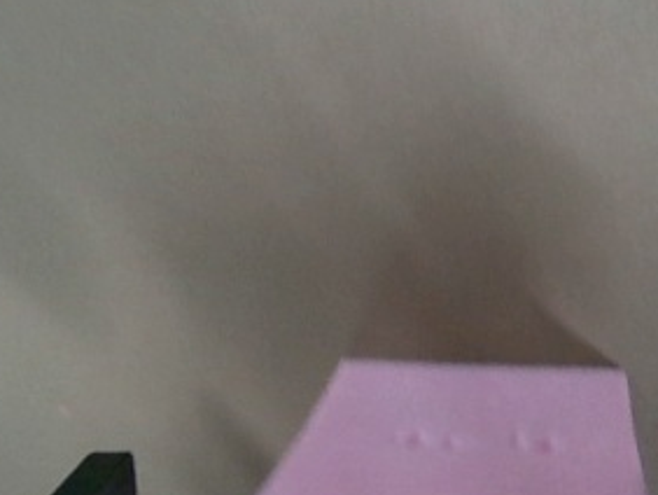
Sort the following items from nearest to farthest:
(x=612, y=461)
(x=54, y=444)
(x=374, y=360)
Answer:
(x=612, y=461) < (x=374, y=360) < (x=54, y=444)

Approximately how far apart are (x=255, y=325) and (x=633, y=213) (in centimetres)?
8.2

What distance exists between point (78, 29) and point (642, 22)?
112mm

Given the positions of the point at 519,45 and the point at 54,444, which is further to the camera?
the point at 54,444

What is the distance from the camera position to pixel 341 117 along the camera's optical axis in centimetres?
18.0

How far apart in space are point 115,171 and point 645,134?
0.108 m

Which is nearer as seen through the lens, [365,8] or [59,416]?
[365,8]

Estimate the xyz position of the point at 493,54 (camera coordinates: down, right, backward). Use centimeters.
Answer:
(-3.7, 3.2, -17.0)

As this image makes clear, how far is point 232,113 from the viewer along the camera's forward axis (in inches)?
7.29

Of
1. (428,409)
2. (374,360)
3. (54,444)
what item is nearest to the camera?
(428,409)

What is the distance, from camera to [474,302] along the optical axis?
185 mm

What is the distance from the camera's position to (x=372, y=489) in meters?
0.145

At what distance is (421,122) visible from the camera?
0.581 feet

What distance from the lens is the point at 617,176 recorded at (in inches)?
6.76

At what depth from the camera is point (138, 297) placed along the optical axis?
201 mm

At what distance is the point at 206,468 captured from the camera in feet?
0.688

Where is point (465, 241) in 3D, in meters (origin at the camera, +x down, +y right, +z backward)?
(-0.001, 0.028, -0.182)

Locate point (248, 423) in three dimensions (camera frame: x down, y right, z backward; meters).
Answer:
(0.038, -0.016, -0.204)

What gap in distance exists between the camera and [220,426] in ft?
0.676

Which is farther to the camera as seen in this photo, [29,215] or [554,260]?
[29,215]

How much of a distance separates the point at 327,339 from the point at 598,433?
6.1 cm

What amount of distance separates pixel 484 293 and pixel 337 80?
2.06 inches
